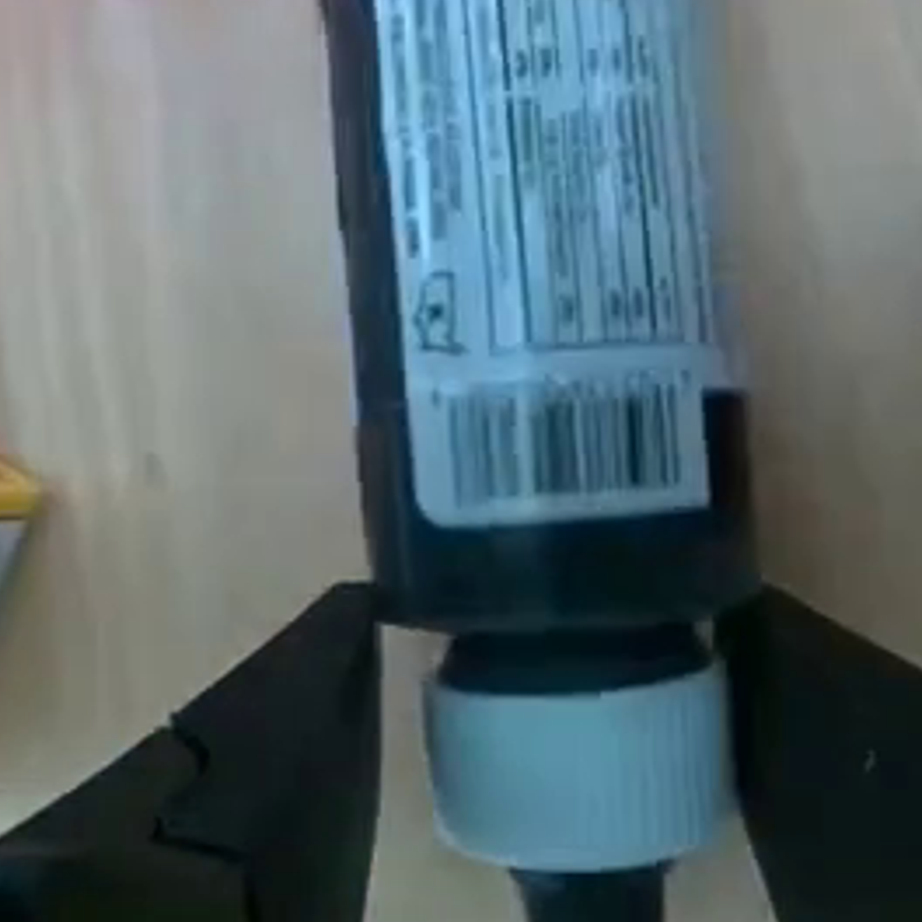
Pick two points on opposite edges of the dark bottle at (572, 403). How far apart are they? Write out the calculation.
True size ~ 3.0 cm
Edge pixels: (358, 422), (734, 390)
Size in pixels = sqrt((734 - 358)**2 + (422 - 390)**2) = 377 px
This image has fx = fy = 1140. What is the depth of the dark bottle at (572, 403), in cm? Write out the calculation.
Distance = focal length * true size / size in pixels = 1140 * 3.0 / 377 = 9.1 cm
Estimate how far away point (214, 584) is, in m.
0.13
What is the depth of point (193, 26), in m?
0.13
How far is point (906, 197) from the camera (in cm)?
11.5
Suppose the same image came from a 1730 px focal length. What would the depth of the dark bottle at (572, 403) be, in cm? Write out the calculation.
Distance = focal length * true size / size in pixels = 1730 * 3.0 / 377 = 13.8 cm
